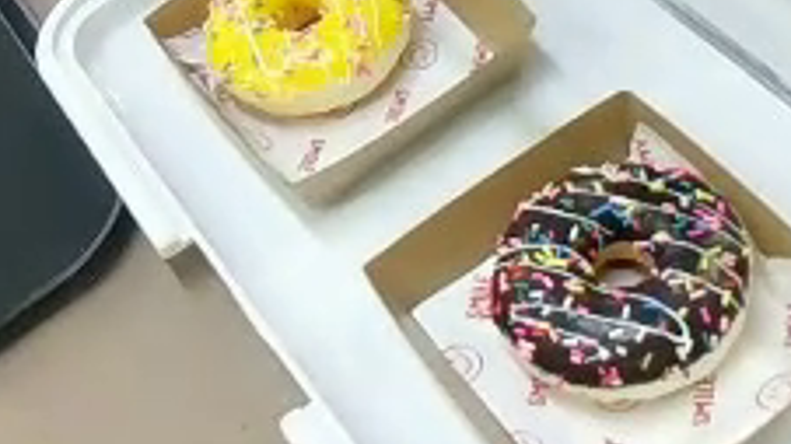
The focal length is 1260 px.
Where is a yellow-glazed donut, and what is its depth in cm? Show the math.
Location: (309, 22)
Edge pixels: (208, 27), (411, 27)
Apparent size = 411 - 208 = 203 px
Real size ~ 9.2 cm
Depth = focal length * real size / apparent size = 1260 * 9.2 / 203 = 57.1 cm
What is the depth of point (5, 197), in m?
0.589
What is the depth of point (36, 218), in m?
0.575
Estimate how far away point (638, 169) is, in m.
0.454
